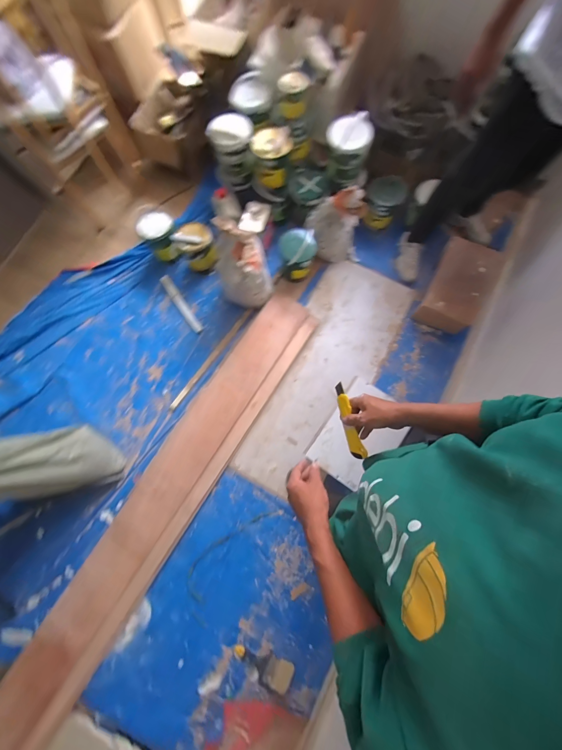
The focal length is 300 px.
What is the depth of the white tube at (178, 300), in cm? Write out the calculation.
Edges: (162, 276), (200, 333)
Real size parallel to the image plane ≈ 37.9 cm
Size in pixels = √((200 - 162)² + (333 - 276)²) = 69 px
Distance = focal length · real size / size in pixels = 300 · 37.9 / 69 = 164.8 cm
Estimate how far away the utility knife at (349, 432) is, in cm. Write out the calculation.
Edges: (336, 385), (361, 459)
Real size parallel to the image plane ≈ 17.1 cm
Size in pixels = √((361 - 336)² + (459 - 385)²) = 78 px
Distance = focal length · real size / size in pixels = 300 · 17.1 / 78 = 65.8 cm
